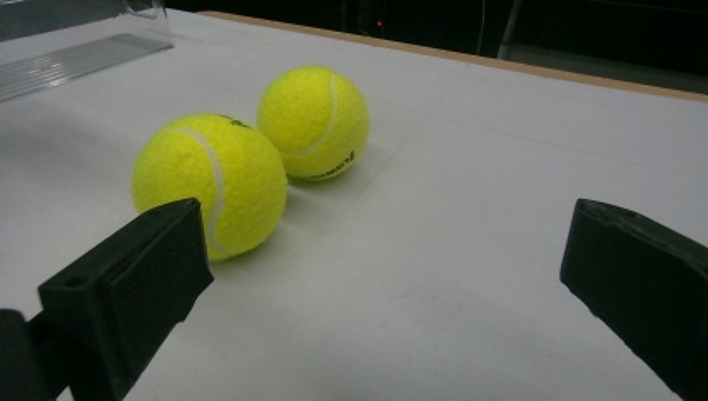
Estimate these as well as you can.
**The point at (278, 72) — depth, in cm?**
37.1 centimeters

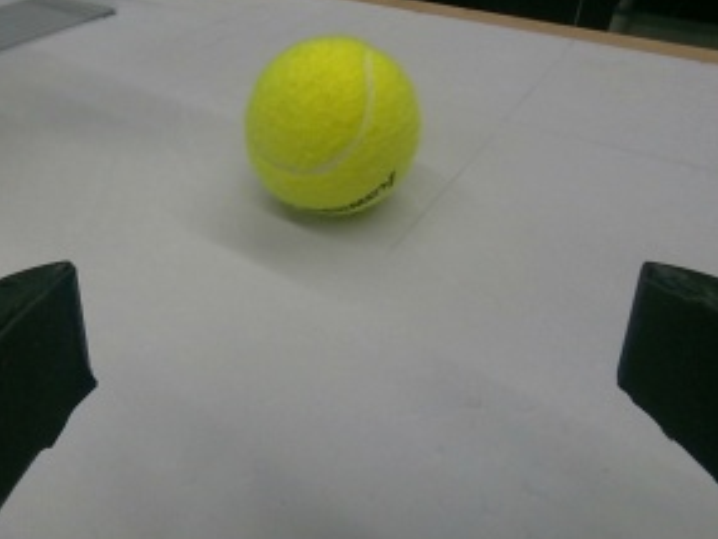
**The point at (34, 164) — depth, in cm?**
24.0 centimeters

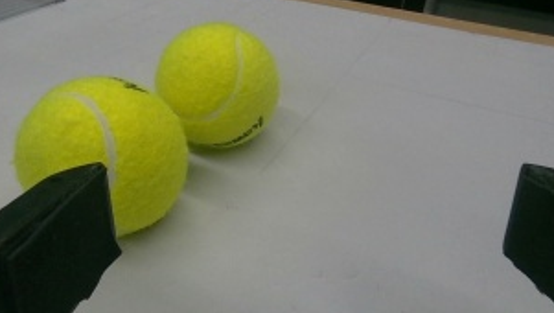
**The point at (385, 46) — depth, in cm?**
35.2 centimeters

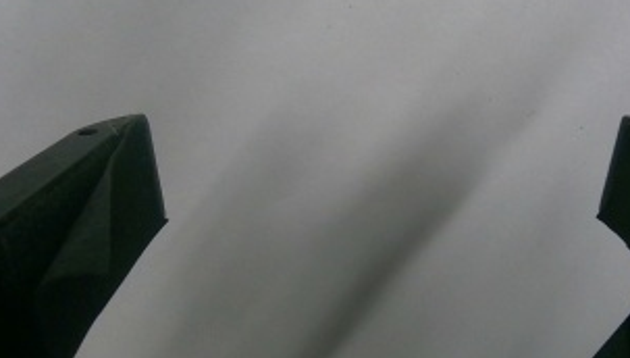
**The point at (250, 240) — depth, in cm?**
13.3 centimeters

